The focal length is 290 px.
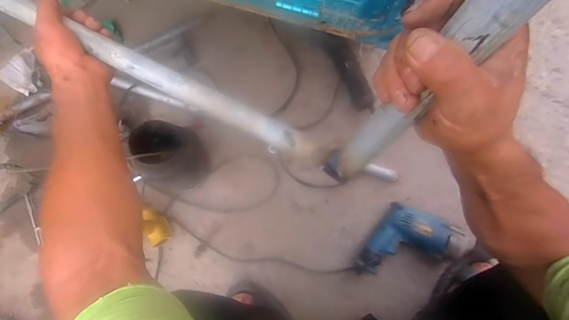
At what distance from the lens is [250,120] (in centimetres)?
35.5

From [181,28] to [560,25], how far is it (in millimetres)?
1139

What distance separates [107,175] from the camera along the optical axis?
304 mm

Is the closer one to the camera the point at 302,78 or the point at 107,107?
the point at 107,107

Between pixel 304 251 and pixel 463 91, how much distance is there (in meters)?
0.59

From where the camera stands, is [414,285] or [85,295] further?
[414,285]

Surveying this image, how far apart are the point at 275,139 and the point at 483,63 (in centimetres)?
22.2

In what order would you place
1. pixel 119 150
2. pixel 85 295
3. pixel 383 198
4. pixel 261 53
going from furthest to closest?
1. pixel 261 53
2. pixel 383 198
3. pixel 119 150
4. pixel 85 295

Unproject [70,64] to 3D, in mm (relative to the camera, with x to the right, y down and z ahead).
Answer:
(-264, -118, 349)

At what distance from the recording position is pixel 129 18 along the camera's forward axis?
2.800 feet

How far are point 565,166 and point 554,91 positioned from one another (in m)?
0.26

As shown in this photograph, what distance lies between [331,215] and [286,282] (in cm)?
18.8

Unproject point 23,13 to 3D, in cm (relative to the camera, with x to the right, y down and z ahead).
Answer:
(-34.9, -19.5, 37.6)

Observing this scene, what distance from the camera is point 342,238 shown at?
708 millimetres

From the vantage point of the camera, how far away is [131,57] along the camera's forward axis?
0.37 meters

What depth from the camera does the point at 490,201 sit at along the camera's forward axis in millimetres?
285

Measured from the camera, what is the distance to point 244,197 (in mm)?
706

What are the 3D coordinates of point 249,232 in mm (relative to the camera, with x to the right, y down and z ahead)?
(-86, 173, 695)

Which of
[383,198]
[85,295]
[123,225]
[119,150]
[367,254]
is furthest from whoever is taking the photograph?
[383,198]

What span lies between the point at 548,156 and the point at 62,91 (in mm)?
1062

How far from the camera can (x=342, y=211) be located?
0.77 m

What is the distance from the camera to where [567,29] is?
0.91m

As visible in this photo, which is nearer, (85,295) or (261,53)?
(85,295)
